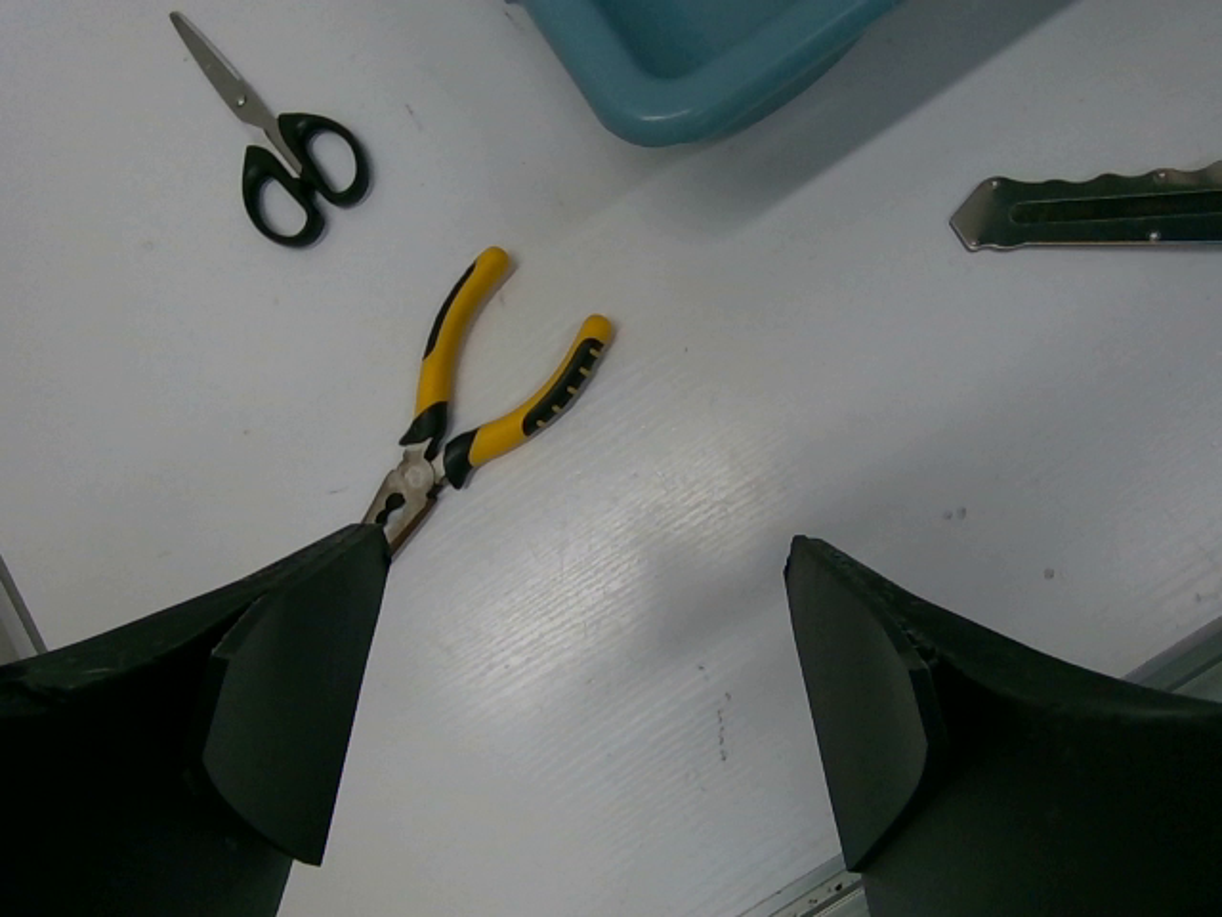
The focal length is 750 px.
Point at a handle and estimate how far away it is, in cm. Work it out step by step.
Pixel: (489, 440)
Edges: (447, 479), (614, 331)
Size in pixels = √((614 − 447)² + (479 − 331)²) = 223 px
Real size ≈ 9.6 cm
Distance = focal length × real size ÷ size in pixels = 750 × 9.6 ÷ 223 = 32.3 cm
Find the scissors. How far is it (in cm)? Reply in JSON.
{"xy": [291, 132], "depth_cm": 35.8}
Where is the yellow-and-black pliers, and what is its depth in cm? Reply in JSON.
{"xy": [434, 463], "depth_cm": 32.7}
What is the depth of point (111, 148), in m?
0.39
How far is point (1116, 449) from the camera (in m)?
0.28
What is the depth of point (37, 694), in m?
0.06
